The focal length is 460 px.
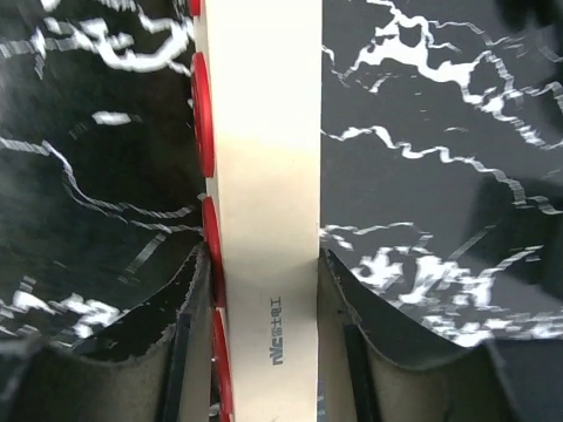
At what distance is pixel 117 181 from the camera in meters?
0.15

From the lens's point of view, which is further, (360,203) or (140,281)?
(360,203)

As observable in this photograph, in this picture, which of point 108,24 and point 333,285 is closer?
point 333,285

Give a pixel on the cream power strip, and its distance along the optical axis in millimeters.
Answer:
(263, 124), 114 millimeters

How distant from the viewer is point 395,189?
0.21 m

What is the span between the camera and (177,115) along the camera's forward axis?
0.505ft

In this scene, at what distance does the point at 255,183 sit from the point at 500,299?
220mm

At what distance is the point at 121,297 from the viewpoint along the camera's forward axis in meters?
0.17

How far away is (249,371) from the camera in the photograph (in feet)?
0.47

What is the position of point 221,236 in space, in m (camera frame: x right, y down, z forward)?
(-0.016, 0.007, 0.124)

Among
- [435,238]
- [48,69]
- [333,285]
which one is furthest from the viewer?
[435,238]

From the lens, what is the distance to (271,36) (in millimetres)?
107

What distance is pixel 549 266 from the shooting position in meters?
0.28

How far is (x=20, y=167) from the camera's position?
0.14 metres

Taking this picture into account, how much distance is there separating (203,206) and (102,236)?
0.04 m

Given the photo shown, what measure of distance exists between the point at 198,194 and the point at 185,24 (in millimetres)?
58

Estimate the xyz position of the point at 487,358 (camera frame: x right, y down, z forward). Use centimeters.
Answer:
(1.7, 1.2, 3.9)

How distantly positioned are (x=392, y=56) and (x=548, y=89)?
107 millimetres
